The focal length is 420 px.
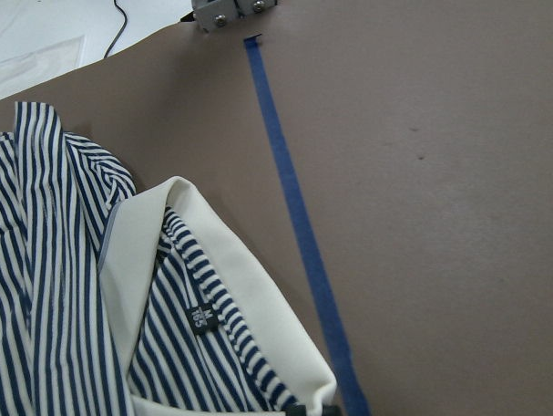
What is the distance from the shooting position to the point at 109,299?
0.213 metres

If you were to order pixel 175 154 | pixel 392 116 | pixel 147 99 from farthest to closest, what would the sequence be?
pixel 147 99 > pixel 175 154 > pixel 392 116

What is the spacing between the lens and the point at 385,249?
21.1 cm

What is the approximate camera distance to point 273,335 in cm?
18.1

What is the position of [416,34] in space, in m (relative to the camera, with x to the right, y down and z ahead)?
(0.097, -0.120, 0.289)

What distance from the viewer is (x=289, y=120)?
0.907ft

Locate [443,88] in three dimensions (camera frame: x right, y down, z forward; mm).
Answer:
(102, -73, 257)

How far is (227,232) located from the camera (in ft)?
0.717

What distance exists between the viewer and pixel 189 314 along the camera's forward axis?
20.2 cm

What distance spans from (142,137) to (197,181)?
69 mm

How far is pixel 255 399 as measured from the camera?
6.97 inches

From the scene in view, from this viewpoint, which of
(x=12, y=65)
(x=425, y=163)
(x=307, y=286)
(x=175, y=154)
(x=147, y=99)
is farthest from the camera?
(x=12, y=65)

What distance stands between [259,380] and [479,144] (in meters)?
0.167

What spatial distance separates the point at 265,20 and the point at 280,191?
0.170m

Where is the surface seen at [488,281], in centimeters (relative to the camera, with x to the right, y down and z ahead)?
(9.6, 3.3, 19.0)

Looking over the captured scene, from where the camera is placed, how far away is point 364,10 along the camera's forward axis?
31.8 cm

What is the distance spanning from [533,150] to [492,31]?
0.101 meters

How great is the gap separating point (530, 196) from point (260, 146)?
0.154 metres

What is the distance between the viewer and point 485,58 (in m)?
0.261

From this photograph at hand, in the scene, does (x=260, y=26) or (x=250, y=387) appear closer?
(x=250, y=387)

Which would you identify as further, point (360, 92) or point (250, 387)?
point (360, 92)

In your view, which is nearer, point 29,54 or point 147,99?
point 147,99
